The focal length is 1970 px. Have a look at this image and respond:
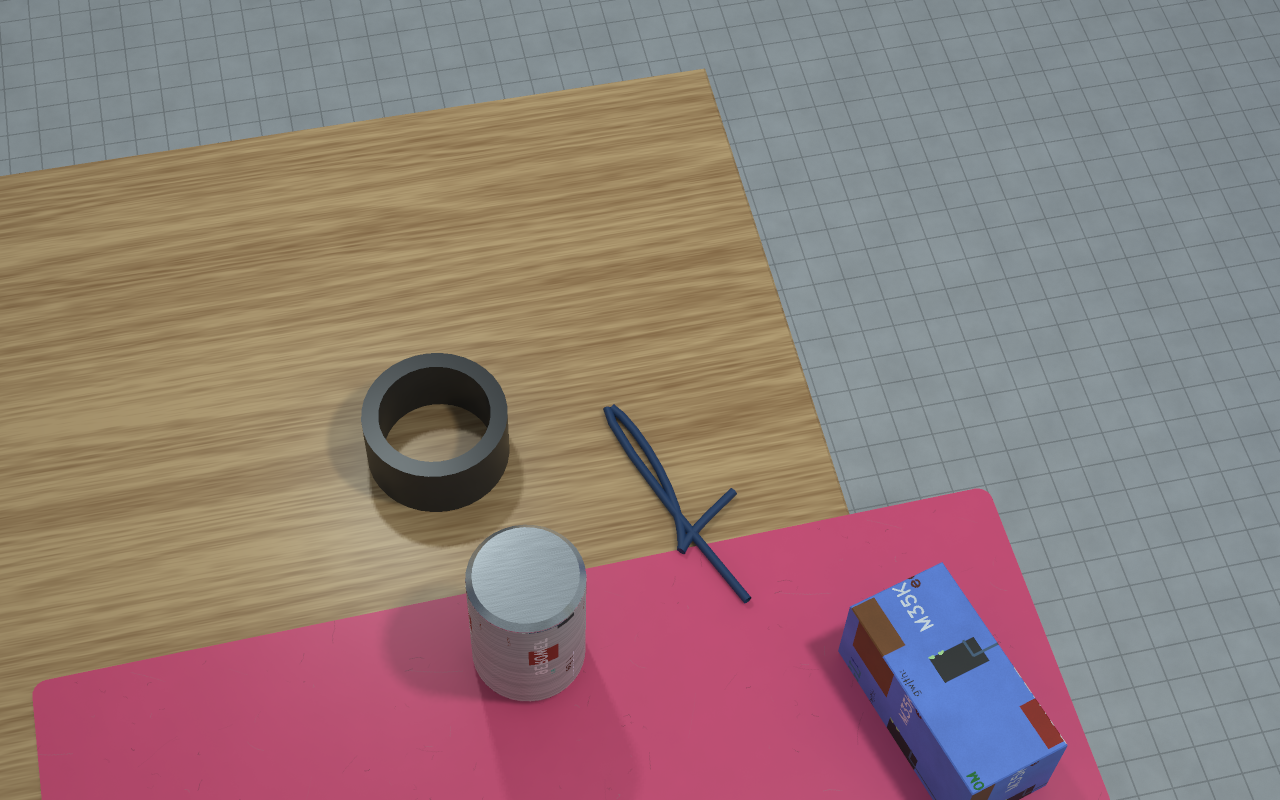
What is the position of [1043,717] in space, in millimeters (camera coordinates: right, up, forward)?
(247, -194, 1209)

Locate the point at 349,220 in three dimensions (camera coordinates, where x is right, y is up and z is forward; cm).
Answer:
(-21.8, 13.5, 148.3)

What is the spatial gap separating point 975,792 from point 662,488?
31.0 cm

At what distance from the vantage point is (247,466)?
1.37m

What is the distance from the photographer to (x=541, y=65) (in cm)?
253.8

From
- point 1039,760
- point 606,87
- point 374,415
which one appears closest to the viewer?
point 1039,760

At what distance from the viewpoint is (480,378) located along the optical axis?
1353mm

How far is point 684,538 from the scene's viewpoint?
133.8cm

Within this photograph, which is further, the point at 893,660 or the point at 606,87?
the point at 606,87

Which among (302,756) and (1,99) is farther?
(1,99)

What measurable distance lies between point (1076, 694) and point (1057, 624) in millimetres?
82

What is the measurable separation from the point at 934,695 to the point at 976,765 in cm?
5.0

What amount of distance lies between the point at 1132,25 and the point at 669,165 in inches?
50.89

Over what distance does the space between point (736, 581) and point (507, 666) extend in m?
0.18

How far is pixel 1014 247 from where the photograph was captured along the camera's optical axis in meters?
2.40

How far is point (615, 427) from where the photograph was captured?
1.38m

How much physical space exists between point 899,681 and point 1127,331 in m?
1.22

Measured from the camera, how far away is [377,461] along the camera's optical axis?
52.22 inches

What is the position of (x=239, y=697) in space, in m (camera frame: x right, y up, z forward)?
(-0.258, -0.192, 1.273)

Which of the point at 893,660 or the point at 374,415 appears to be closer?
the point at 893,660

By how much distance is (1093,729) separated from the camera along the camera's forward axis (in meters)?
2.07

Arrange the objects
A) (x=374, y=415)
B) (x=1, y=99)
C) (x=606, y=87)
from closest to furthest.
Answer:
1. (x=374, y=415)
2. (x=606, y=87)
3. (x=1, y=99)

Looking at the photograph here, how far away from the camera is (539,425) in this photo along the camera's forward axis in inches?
54.75
